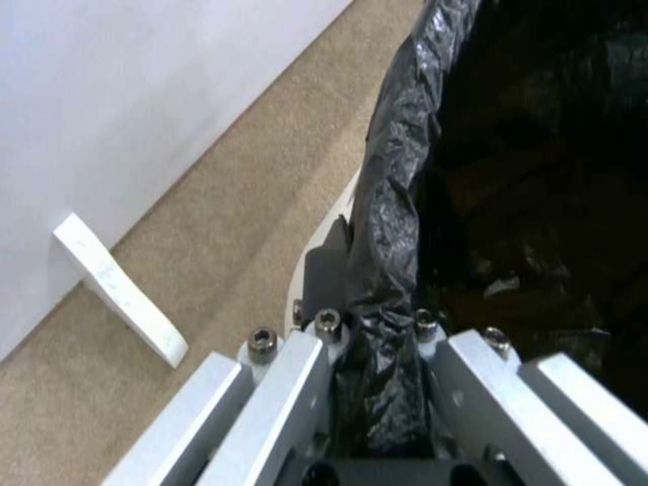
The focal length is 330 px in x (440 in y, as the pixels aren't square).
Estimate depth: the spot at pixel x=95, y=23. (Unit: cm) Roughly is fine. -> approx. 25 cm
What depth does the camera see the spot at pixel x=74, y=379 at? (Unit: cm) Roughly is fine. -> approx. 36 cm
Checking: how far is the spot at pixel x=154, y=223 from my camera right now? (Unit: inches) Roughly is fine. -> approx. 17 in
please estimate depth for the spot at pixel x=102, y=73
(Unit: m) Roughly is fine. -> approx. 0.28 m
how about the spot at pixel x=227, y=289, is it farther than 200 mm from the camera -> yes
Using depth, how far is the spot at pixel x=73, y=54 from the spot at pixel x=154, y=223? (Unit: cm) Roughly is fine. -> approx. 22 cm
